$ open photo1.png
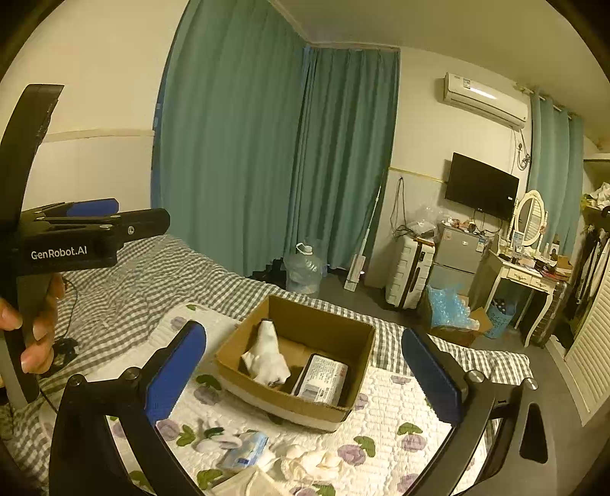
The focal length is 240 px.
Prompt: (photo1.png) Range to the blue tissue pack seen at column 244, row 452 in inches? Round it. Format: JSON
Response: {"value_in": 9}

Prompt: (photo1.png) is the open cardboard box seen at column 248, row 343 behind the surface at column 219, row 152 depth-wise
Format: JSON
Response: {"value": false}

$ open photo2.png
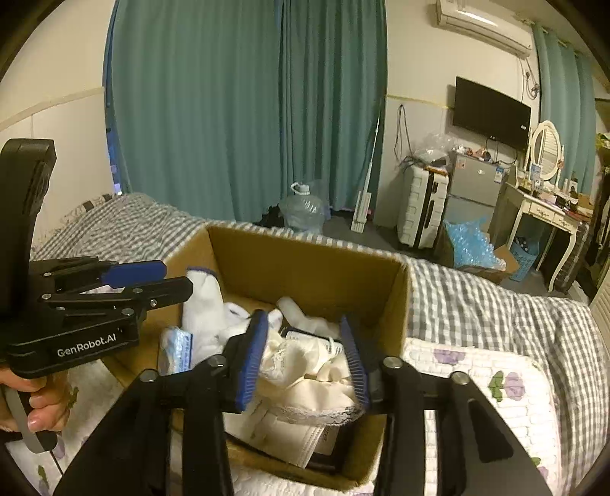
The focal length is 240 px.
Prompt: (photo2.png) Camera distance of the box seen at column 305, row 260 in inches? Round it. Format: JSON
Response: {"value_in": 9}

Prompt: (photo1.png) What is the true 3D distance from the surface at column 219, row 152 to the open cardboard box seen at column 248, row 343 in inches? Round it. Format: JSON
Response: {"value_in": 50}

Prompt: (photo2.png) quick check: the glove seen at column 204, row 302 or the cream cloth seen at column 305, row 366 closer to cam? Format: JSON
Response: {"value": "cream cloth"}

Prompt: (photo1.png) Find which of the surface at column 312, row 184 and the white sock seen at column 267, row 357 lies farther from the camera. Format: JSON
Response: {"value": "surface at column 312, row 184"}

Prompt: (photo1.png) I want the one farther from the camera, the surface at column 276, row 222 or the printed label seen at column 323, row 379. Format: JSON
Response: {"value": "surface at column 276, row 222"}

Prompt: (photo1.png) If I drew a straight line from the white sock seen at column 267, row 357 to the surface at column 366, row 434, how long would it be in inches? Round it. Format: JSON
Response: {"value_in": 9}

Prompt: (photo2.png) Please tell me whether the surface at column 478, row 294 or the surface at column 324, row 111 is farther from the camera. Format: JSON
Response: {"value": "surface at column 324, row 111"}

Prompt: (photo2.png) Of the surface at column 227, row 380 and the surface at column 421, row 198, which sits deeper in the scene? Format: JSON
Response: {"value": "surface at column 421, row 198"}

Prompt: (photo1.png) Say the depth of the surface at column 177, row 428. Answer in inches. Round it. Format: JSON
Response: {"value_in": 11}

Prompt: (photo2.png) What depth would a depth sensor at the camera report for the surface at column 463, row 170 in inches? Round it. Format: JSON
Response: {"value_in": 49}

